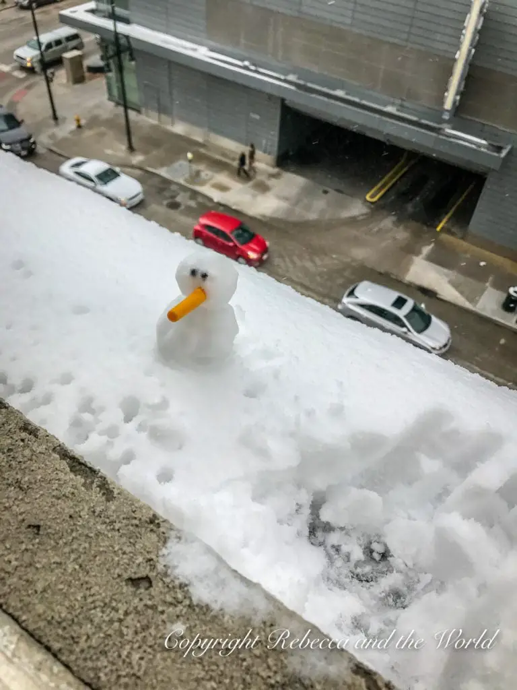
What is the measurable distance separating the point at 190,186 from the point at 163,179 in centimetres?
97

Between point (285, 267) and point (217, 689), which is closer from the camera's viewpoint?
point (217, 689)

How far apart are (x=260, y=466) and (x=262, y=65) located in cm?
1499

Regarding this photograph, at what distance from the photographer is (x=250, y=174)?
57.3ft

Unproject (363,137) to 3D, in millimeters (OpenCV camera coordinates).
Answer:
(3905, -7746, 19812)

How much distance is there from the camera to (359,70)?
14055 millimetres

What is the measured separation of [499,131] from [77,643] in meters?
14.2

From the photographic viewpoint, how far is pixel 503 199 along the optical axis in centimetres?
1437

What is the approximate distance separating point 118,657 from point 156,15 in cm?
1880

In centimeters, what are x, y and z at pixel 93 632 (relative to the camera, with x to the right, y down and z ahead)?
(-72, 125, 232)

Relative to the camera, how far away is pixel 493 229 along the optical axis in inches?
593

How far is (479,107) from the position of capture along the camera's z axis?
12883mm

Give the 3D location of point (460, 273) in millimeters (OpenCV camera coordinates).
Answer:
(5548, -1954, 14617)

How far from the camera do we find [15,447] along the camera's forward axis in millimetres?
2932

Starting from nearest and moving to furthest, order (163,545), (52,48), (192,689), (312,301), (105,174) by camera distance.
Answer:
(192,689)
(163,545)
(312,301)
(105,174)
(52,48)

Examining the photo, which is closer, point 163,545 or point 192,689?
point 192,689

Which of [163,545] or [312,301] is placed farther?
[312,301]

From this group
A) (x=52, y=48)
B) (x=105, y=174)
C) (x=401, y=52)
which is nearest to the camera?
(x=401, y=52)

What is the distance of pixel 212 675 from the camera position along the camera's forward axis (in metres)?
2.26

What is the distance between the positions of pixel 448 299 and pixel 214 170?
8.72m

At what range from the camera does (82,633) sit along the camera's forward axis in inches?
90.8

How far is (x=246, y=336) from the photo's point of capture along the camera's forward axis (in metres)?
4.67

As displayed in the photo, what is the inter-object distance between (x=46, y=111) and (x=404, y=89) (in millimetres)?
13338
